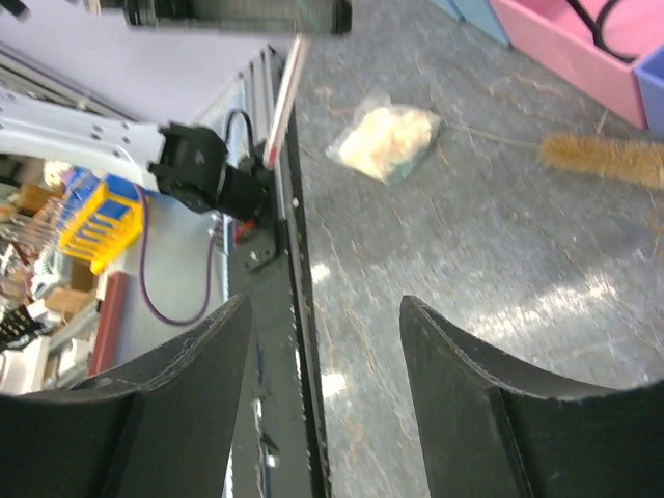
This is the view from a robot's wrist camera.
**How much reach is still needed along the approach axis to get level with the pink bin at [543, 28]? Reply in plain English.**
Along the gripper's pointing direction, the pink bin at [543, 28] lies ahead of the fingertips by 21.6cm.

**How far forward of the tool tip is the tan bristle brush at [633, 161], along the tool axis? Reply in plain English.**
Along the gripper's pointing direction, the tan bristle brush at [633, 161] lies ahead of the fingertips by 12.7cm.

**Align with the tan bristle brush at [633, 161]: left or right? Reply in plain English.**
The tan bristle brush at [633, 161] is positioned to the gripper's right.

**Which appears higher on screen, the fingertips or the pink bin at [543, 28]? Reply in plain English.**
The pink bin at [543, 28] is higher in the frame.

